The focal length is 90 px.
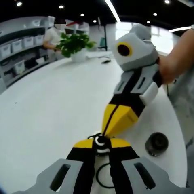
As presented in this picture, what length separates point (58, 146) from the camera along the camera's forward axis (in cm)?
12.8

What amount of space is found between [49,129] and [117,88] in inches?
6.58

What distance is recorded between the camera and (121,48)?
12.3 centimetres

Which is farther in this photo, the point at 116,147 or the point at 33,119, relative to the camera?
the point at 33,119

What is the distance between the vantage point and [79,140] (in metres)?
0.140

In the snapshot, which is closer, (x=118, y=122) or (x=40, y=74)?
(x=118, y=122)

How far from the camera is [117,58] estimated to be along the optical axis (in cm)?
14.4

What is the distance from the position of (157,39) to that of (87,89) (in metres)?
5.172

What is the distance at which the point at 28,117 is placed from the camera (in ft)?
0.625

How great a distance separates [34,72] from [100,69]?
781 millimetres

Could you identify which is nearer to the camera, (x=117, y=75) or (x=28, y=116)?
(x=28, y=116)

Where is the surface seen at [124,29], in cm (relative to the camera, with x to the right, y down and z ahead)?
(139.0, -359.4, 340.3)

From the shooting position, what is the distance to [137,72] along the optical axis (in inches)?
5.39

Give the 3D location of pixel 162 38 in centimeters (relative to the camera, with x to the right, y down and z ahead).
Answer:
(341.4, -315.8, 274.9)

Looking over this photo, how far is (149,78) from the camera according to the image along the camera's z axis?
98mm

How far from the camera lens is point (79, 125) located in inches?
6.68

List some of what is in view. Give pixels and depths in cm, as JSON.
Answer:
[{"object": "small metal wheel", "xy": [100, 140], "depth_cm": 12.1}]

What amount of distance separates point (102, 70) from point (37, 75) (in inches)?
21.80
